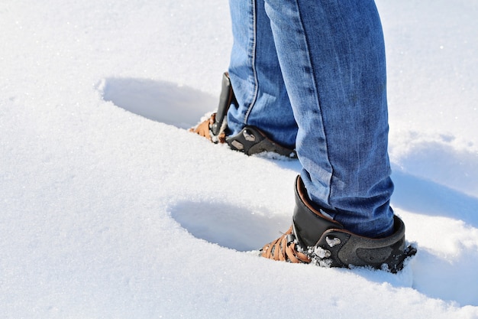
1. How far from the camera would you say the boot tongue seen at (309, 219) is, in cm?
Estimated at 114.8 cm.
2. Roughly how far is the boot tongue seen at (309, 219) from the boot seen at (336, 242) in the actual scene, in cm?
I'd say 4.7 cm.
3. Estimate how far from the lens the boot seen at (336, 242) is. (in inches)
44.9 in, roughly.
